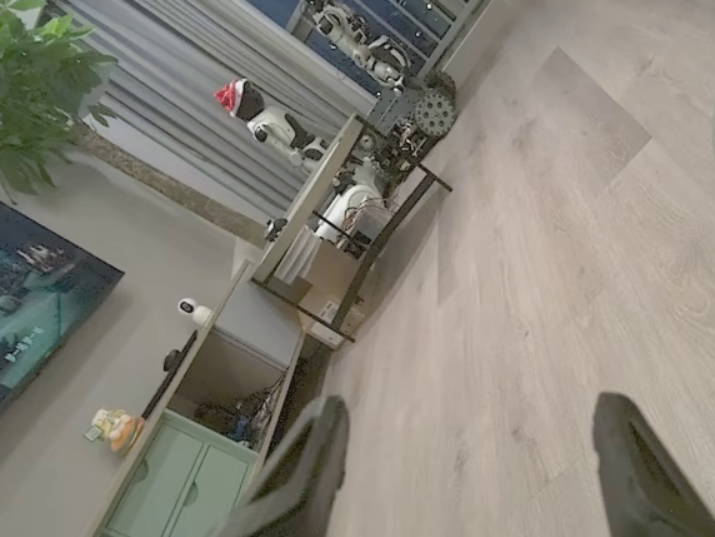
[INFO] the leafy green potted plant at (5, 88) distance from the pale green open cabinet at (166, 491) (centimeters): 195.7
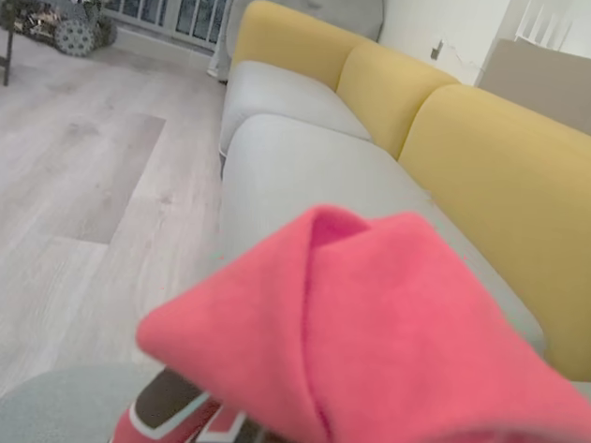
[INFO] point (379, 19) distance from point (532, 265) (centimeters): 272.9
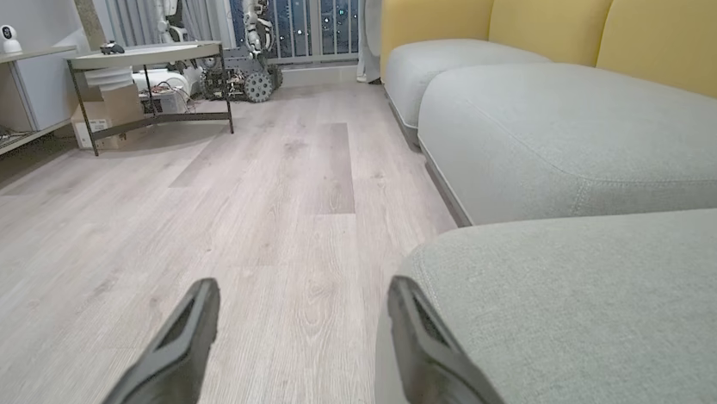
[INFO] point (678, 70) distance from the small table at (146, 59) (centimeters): 201.4
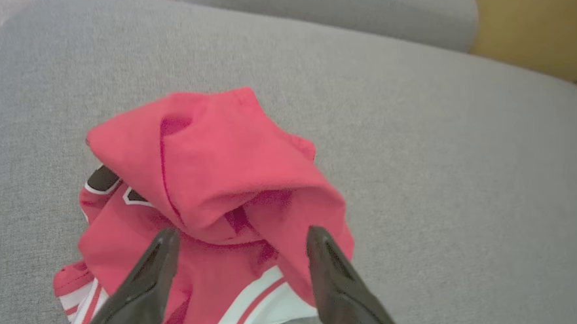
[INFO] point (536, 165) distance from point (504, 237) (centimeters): 18.1
